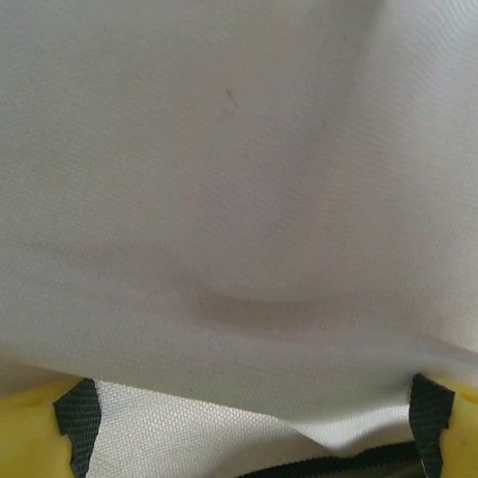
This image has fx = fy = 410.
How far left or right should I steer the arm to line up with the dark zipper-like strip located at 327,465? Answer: right by 19 mm
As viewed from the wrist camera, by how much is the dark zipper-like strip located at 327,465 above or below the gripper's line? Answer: down by 24 mm
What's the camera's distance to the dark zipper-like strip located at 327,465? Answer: ~104 mm
